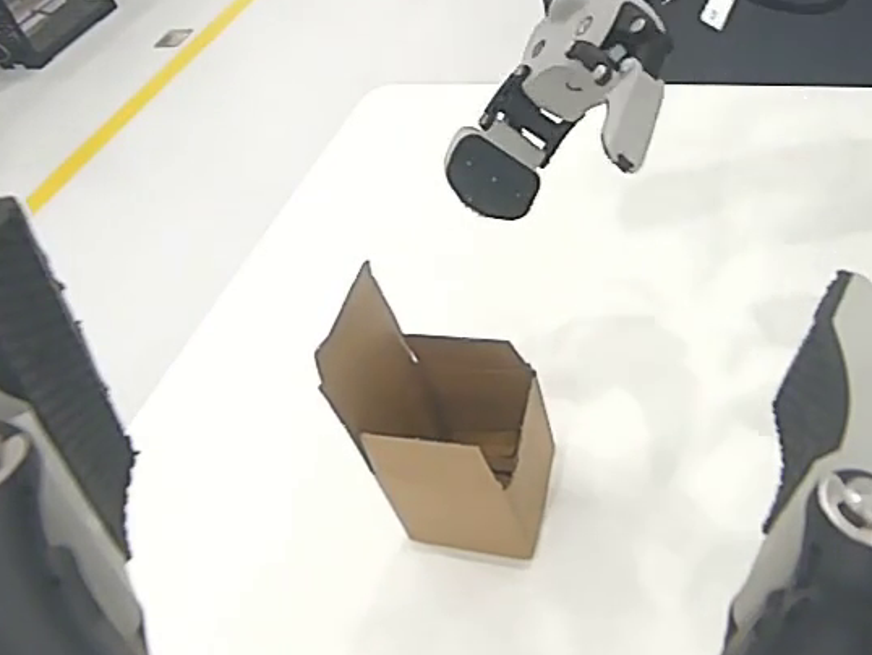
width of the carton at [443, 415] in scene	4.5 inches
